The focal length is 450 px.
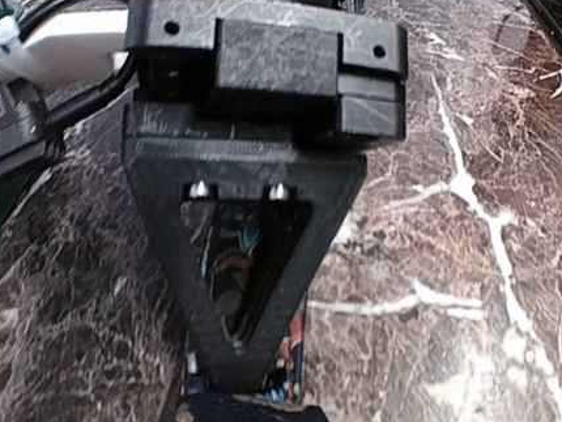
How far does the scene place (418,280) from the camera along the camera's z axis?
173 mm

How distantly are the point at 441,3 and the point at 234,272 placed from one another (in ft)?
1.113

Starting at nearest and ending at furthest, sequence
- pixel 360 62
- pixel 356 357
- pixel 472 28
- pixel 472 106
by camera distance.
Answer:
pixel 360 62, pixel 356 357, pixel 472 106, pixel 472 28

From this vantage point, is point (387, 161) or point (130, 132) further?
point (387, 161)

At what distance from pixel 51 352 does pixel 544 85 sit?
0.332m

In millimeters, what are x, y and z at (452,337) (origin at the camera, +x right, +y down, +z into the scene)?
(64, 47, 155)

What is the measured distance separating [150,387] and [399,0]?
1.186 ft

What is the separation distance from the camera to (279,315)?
12.6 cm

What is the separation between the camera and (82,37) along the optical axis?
0.104 m

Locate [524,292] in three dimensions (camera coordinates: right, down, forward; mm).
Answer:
(102, 33, 166)

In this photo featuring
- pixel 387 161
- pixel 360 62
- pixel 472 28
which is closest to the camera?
pixel 360 62

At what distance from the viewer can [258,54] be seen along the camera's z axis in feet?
0.286

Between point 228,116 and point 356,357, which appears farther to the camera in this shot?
point 356,357

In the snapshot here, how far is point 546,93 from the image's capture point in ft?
0.868

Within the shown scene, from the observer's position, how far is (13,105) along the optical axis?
10.4 cm

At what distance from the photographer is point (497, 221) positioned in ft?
0.628

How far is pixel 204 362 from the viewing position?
125 mm

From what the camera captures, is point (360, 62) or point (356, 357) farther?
point (356, 357)

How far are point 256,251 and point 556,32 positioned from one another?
0.353 m

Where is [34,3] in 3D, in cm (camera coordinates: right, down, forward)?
(-27.4, -23.4, 41.3)

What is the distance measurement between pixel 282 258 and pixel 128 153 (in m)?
0.052

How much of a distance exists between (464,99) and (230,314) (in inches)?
7.90

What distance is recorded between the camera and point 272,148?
11.1 cm
